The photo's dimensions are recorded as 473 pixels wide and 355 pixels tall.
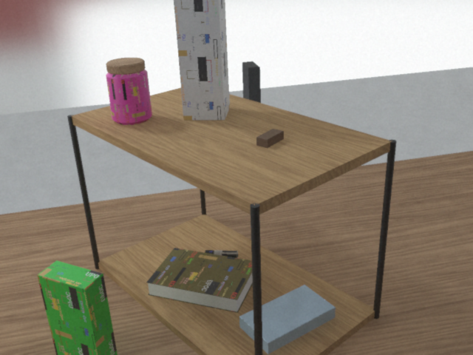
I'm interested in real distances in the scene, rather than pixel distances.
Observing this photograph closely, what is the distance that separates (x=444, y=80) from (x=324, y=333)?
4.972 meters

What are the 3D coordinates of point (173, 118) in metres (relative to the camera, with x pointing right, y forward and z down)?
(-0.108, 0.896, -0.100)

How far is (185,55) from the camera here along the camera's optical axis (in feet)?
2.750

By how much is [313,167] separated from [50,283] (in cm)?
41.1

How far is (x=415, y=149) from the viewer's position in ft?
12.210

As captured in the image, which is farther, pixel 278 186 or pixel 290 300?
pixel 290 300

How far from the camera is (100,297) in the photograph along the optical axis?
2.508ft

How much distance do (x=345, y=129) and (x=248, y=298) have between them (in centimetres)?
34.8

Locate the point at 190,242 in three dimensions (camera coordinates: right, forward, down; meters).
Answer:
(-0.098, 1.113, 0.138)

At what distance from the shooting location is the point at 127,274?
3.341 feet

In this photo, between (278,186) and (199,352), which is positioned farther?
(199,352)

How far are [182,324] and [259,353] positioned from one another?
22.6 cm

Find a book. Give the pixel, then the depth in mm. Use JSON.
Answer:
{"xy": [202, 279], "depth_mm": 947}

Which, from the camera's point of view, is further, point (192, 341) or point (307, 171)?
point (192, 341)

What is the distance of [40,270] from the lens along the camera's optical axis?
1.070m

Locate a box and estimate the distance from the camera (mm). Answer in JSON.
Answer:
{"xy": [289, 317], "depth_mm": 854}

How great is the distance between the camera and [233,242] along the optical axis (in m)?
1.107

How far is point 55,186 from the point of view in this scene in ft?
11.112

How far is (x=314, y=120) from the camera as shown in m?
0.862
